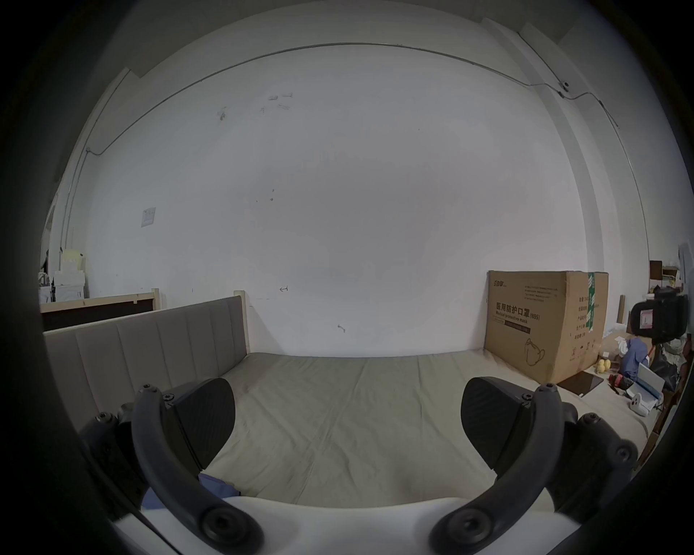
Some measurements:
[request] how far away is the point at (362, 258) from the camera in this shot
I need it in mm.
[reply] 1130 millimetres.
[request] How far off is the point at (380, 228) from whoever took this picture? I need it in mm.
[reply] 1122 millimetres.
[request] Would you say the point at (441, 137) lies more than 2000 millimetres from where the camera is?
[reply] No.
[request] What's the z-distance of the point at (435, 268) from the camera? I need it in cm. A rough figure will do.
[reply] 112 centimetres.
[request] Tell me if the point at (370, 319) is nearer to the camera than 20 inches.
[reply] No.
